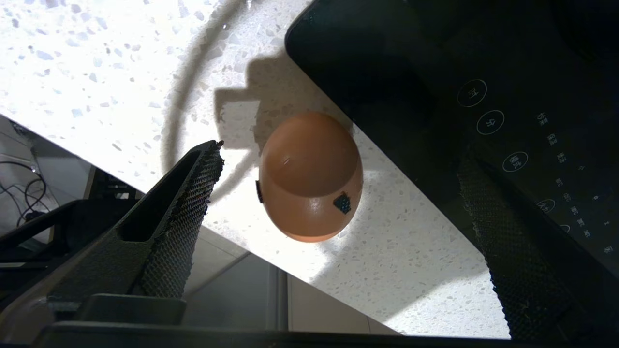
the brown egg at (310, 184) width ... 0.040 m.
